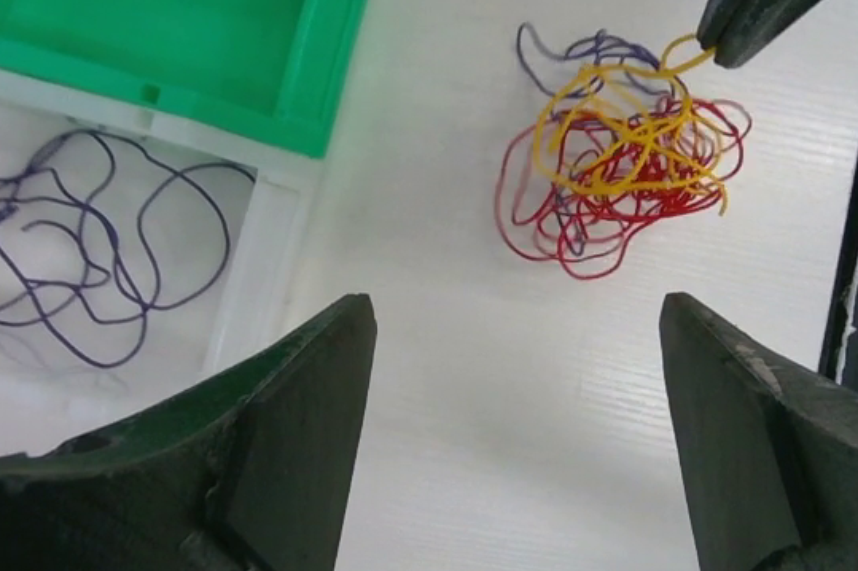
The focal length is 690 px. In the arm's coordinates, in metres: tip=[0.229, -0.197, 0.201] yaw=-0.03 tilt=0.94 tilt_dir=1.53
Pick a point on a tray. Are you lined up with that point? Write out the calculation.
Tray: at (265, 264)
Where the gripper would land if lowered vertically: (513, 280)
Gap right in the image: about -0.110 m
Gap up in the image: about 0.009 m
Image right, in the arm's axes = (cos(yaw), sin(yaw)) = (cos(-0.03), sin(-0.03)) = (1.000, -0.030)
Image up, in the arm's axes = (-sin(yaw), cos(yaw)) = (0.030, 1.000)
Move = gap right * image right + gap up * image up = -0.110 * (1.000, -0.030) + 0.009 * (0.030, 1.000) = (-0.110, 0.012) m
New position = tip + move = (0.229, -0.197) + (-0.110, 0.012) = (0.119, -0.185) m
Length of the move = sqrt((-0.110)^2 + 0.012^2) = 0.111 m
Lined up (within 0.02 m)? 0.111 >= 0.02, so no
